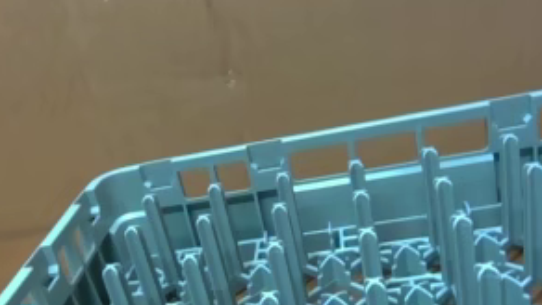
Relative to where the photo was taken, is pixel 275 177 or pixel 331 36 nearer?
pixel 275 177

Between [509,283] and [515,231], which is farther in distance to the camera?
[515,231]

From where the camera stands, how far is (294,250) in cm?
46.6

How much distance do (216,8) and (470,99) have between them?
9.92 inches

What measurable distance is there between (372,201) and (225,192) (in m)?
0.12

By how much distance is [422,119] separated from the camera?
0.48 meters

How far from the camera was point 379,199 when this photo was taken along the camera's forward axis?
1.643 feet

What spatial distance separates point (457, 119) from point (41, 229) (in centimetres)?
48.0

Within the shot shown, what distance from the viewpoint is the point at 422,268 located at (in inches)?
17.30

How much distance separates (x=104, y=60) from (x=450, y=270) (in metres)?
0.39

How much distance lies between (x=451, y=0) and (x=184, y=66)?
0.826 feet

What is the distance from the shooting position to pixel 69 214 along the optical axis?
43.5 cm

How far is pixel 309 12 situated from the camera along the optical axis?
1.902 feet

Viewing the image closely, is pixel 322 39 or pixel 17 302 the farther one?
pixel 322 39

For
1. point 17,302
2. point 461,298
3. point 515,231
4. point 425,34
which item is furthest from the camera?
point 425,34

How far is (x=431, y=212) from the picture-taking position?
48.5cm

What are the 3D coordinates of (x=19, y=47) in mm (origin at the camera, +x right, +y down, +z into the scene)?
(-264, -110, 622)

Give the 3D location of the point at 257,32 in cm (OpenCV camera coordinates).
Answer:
(-1.5, -11.2, 59.1)

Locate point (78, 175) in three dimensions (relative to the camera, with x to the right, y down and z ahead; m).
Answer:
(-0.217, 0.026, 0.663)

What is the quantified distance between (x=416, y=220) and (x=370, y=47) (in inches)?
6.88

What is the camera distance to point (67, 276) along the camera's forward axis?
1.366 ft

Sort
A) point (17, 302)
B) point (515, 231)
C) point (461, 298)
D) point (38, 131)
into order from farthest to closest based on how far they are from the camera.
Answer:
point (38, 131)
point (515, 231)
point (461, 298)
point (17, 302)

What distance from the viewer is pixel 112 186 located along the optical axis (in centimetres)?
50.4
